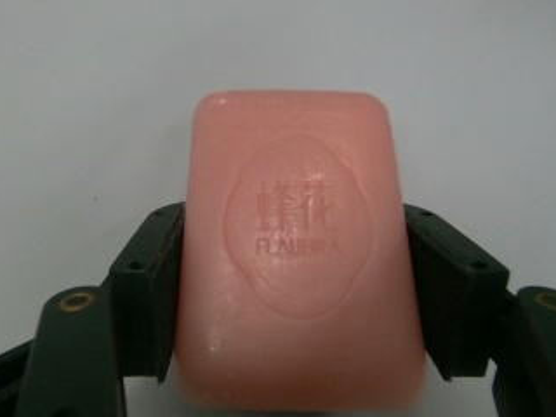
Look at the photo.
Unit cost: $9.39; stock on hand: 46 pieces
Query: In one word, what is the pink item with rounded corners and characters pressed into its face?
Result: Soap
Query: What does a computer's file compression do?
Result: It encodes files so that they take up less storage space.
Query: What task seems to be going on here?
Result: Gripping a bar of soap
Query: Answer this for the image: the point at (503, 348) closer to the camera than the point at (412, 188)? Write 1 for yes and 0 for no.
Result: 1
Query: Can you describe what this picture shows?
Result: A pink rectangular block with rounded corners sits between two dark gripper fingers, in front of a plain pale grey-white surface. Its face has an oval-like outline with Chinese characters and Latin letters pressed into it.
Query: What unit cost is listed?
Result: The listed unit cost is $9.39.
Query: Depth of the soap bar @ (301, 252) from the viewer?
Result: Around 7 centimeters
